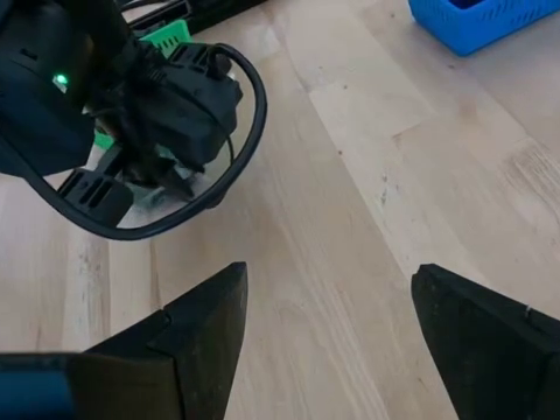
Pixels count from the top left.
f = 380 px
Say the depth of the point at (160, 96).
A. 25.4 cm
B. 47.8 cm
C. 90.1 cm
A
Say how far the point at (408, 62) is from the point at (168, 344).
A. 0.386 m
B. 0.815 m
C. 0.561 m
A
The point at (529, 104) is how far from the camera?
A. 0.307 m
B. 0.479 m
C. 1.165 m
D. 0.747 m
A
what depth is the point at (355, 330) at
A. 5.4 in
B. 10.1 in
B
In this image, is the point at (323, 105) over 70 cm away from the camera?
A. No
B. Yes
A
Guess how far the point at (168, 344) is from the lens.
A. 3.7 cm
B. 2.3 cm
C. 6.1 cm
C
